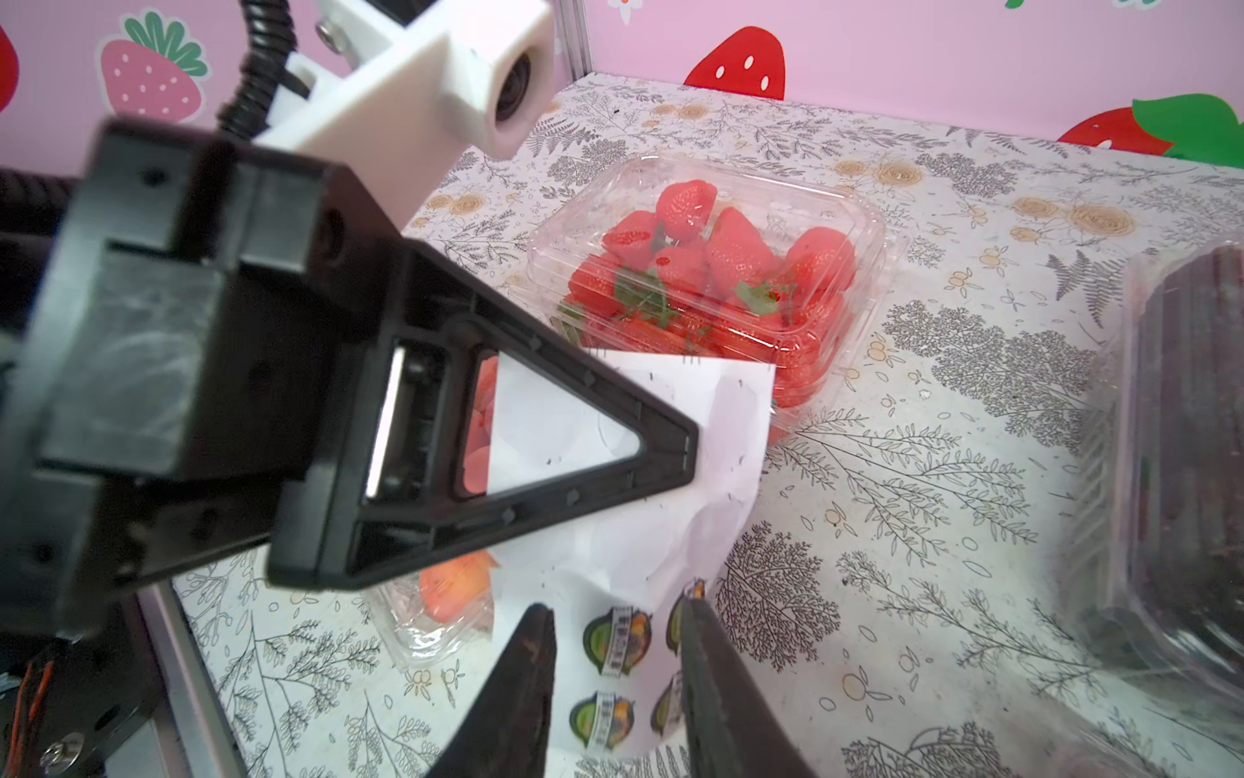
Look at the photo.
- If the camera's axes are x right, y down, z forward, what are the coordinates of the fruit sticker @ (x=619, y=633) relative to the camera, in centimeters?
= (0.1, 5.5, 10.2)
